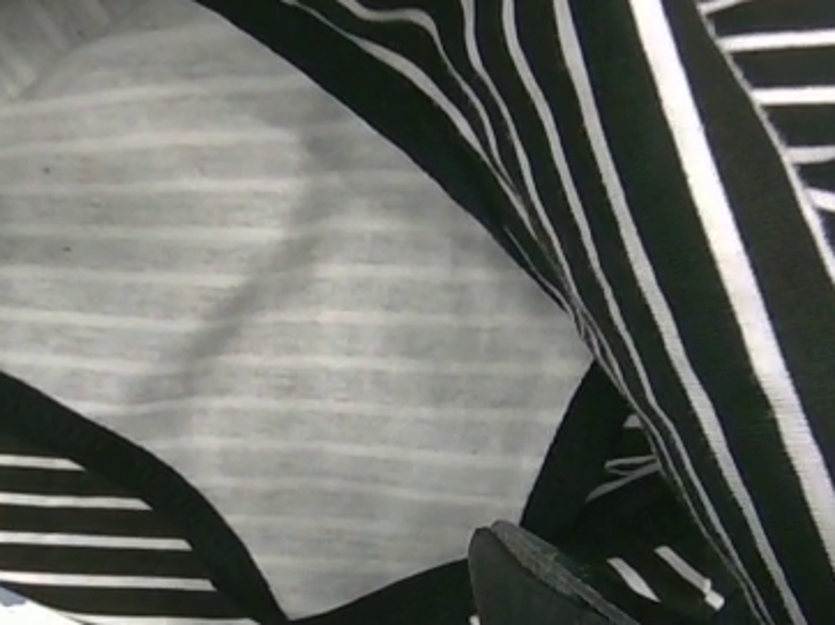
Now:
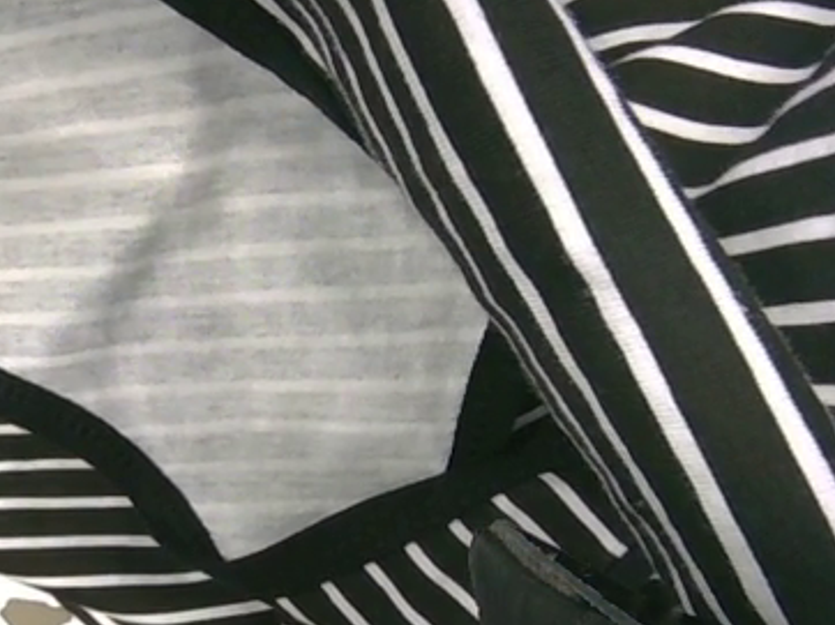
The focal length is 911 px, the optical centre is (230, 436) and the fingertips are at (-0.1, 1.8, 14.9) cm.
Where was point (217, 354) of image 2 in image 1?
[295, 413]
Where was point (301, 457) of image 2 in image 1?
[367, 519]
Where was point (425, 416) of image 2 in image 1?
[497, 491]
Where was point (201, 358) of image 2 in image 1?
[278, 416]
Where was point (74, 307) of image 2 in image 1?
[157, 359]
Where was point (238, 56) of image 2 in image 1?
[369, 133]
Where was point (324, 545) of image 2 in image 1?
[388, 610]
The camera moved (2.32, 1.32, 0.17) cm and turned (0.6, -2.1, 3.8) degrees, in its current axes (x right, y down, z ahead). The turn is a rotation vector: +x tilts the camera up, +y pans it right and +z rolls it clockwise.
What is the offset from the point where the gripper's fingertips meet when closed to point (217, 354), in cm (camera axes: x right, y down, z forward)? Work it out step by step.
Same point in image 1: (295, 413)
Lens distortion: small
Corrected for the turn = (295, 413) rotated by (-0.6, 2.1, -3.8) degrees = (327, 417)
Disparity in x = 327 - 217 = 110 px
Pixels from centre = 327 - 230 = 97 px
Depth = (focal length * move right - pixels from centre * move ahead) / disparity = (911 * 2.32 - 97 * 0.17) / 110 = (2113.52 - 16.49) / 110 = 2097.03 / 110 = 19.1 cm
Right of the camera = (x - centre x) * depth / focal length = (217 - 230) * 19.1 / 911 = -0.3 cm
Down from the camera = (y - centre y) * depth / focal length = (354 - 436) * 19.1 / 911 = -1.7 cm
Offset = (right, down, depth) - fingertips = (-0.3, -1.7, 19.1) - (-0.1, 1.8, 14.9) = (-0.2, -3.5, 4.2) cm
Between the fingers? no
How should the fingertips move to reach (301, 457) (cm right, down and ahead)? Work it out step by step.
Same point in image 1: (367, 519)
Lens distortion: small
Corrected for the turn = (367, 519) rotated by (-0.6, 2.1, -3.8) degrees = (407, 519)
Disparity in x = 407 - 301 = 106 px
Pixels from centre = 407 - 230 = 177 px
Depth = (focal length * move right - pixels from centre * move ahead) / disparity = (911 * 2.32 - 177 * 0.17) / 106 = (2113.52 - 30.09) / 106 = 2083.43 / 106 = 19.7 cm
Right of the camera = (x - centre x) * depth / focal length = (301 - 230) * 19.7 / 911 = 1.5 cm
Down from the camera = (y - centre y) * depth / focal length = (457 - 436) * 19.7 / 911 = 0.5 cm
Offset = (right, down, depth) - fingertips = (1.5, 0.5, 19.7) - (-0.1, 1.8, 14.9) = (1.6, -1.3, 4.8) cm
Between the fingers? no
